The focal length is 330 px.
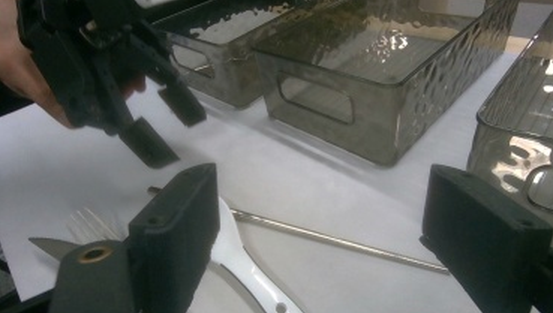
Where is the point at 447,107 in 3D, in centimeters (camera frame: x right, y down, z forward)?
(16.0, -4.6, 29.8)

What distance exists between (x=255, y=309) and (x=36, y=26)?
20.8cm

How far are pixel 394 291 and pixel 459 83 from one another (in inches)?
8.29

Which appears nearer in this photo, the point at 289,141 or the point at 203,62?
the point at 289,141

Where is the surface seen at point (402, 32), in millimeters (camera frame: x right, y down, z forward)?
(175, -173, 446)

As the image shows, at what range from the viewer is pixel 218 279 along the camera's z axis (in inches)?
8.42

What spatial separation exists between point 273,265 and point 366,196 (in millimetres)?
87

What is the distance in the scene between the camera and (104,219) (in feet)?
0.91

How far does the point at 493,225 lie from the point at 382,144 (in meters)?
0.18

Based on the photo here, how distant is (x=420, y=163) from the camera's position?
0.26 metres

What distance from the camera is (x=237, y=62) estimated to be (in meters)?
0.34

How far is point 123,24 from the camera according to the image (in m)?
0.20

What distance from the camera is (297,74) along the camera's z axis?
273 mm

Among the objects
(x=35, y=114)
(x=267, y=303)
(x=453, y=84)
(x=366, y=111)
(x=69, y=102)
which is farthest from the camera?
(x=35, y=114)

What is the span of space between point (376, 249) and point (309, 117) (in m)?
0.13

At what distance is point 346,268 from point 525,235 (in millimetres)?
150

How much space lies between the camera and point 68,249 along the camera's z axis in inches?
9.23

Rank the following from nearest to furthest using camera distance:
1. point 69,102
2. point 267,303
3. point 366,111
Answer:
1. point 267,303
2. point 69,102
3. point 366,111

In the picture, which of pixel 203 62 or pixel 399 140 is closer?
pixel 399 140

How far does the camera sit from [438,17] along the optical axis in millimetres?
411

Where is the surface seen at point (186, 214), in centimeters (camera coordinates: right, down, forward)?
(-2.0, 1.3, 7.4)

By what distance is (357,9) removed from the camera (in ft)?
1.29

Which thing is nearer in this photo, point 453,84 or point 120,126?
point 120,126
